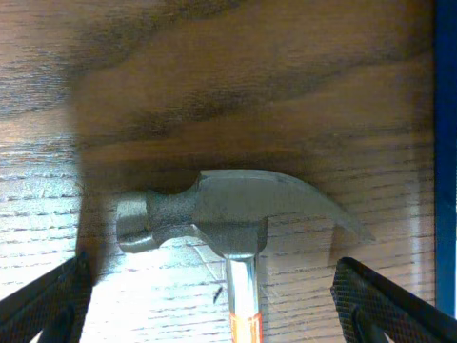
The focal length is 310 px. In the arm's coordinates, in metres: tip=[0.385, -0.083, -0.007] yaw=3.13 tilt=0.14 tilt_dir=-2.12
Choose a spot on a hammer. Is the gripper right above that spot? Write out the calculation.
Hammer: at (222, 211)
Going straight down, the gripper lands at: (207, 273)
Offset right in the image ≈ 0.003 m
Offset up in the image ≈ 0.029 m
Image right, in the arm's axes = (cos(yaw), sin(yaw)) = (cos(3.13), sin(3.13)) = (-1.000, 0.012)
Image up, in the arm's axes = (-sin(yaw), cos(yaw)) = (-0.012, -1.000)
Move = offset right × image right + offset up × image up = 0.003 × (-1.000, 0.012) + 0.029 × (-0.012, -1.000) = (-0.003, -0.029) m
Goal = tip + move = (0.385, -0.083) + (-0.003, -0.029) = (0.382, -0.112) m
Length of the move = √((-0.003)² + (-0.029)²) = 0.029 m
Lined up (within 0.02 m)? 0.029 ≥ 0.02, so no
